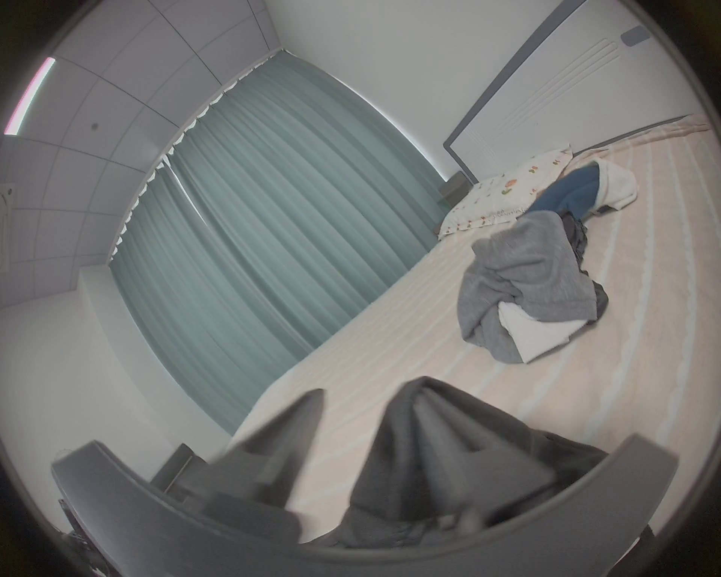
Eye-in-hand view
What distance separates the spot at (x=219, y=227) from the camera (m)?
1.4 m

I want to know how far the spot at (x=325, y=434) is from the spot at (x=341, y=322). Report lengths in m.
1.1 m

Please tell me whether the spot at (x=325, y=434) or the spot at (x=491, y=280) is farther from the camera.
the spot at (x=325, y=434)

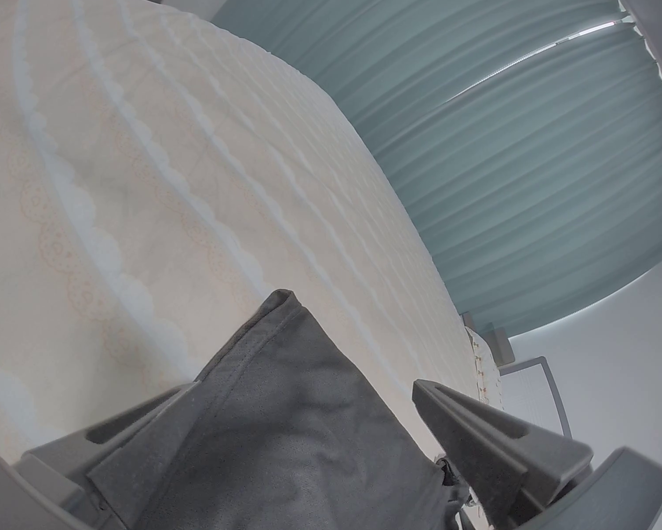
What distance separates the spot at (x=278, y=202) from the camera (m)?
0.2 m

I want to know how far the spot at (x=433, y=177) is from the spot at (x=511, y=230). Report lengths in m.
0.6 m

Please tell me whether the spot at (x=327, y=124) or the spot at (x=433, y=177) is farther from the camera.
the spot at (x=433, y=177)

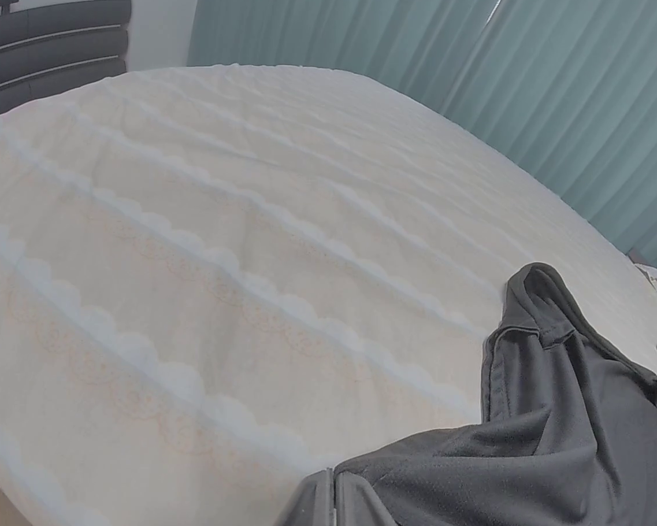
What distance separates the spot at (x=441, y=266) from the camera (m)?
0.3 m

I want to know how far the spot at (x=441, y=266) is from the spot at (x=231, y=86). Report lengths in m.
0.4 m

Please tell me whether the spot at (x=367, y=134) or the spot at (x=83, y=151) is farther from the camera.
the spot at (x=367, y=134)

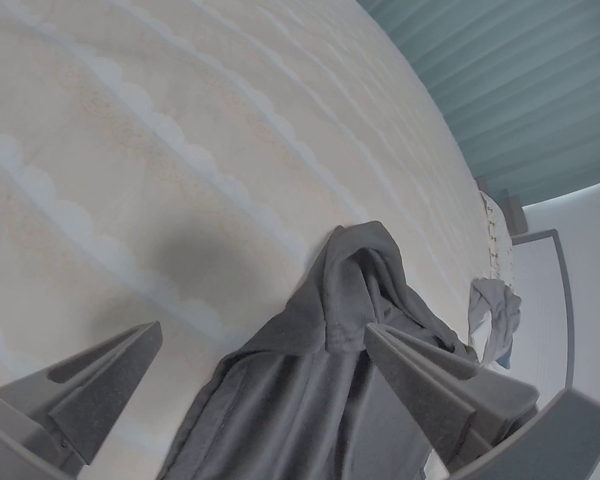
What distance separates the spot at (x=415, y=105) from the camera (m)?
0.5 m

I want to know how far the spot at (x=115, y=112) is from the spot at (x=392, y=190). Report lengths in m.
0.3 m

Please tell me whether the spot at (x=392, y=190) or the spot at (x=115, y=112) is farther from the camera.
the spot at (x=392, y=190)

